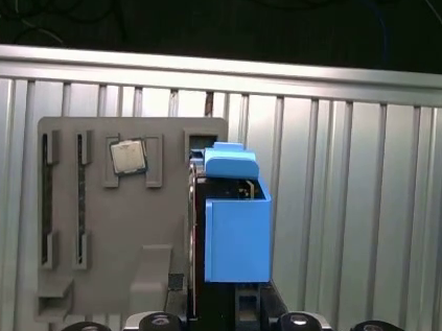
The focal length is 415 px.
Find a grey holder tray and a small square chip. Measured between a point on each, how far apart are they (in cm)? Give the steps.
Grey holder tray: pixel (103, 237), depth ~ 44.9 cm
Small square chip: pixel (127, 154), depth ~ 43.8 cm
Offset across the image ~ 9.5 cm
Depth offset = 44.9 - 43.8 = 1.1 cm
Straight-line distance = sqrt(offset across the image**2 + depth offset**2) = sqrt(9.5**2 + 1.1**2) = 9.6 cm
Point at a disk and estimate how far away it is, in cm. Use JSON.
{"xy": [235, 215], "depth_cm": 12.5}
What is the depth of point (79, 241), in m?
0.432
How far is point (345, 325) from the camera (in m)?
0.466
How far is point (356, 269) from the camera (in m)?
0.467
